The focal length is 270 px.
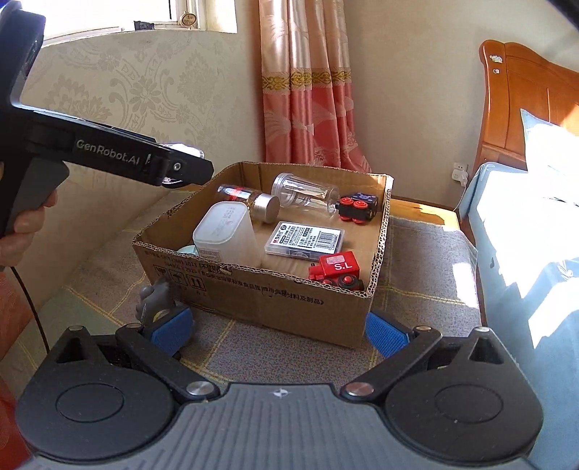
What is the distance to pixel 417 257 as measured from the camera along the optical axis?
0.330 metres

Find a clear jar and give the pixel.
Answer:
(304, 190)

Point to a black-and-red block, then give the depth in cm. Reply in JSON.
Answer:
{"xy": [356, 208], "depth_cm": 36.3}

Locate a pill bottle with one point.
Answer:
[250,199]

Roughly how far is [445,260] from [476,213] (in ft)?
3.015

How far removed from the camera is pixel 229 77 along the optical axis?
25.47 inches

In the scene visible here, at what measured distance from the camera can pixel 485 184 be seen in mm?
892

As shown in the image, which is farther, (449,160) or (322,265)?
(449,160)

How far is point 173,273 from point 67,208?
250 mm

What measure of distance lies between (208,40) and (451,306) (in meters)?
0.751

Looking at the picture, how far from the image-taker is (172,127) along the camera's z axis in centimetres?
51.3

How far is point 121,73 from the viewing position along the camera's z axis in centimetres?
34.1

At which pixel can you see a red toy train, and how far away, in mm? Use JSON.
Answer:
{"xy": [337, 271], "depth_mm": 259}

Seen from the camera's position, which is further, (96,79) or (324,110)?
(324,110)

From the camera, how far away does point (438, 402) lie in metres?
0.046

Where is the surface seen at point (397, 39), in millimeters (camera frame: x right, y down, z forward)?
(562, -1005, 911)

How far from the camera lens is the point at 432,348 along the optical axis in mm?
75

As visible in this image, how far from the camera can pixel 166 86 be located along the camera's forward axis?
1.491 feet

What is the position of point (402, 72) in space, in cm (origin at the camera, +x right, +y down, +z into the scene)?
(59.5, -86.2, 101.3)

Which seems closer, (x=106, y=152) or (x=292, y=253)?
(x=106, y=152)

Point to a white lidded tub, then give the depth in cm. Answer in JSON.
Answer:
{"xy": [224, 235], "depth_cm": 23.7}

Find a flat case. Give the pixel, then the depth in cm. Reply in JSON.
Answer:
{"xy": [304, 240], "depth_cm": 32.4}

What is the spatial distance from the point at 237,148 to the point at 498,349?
2.722 feet
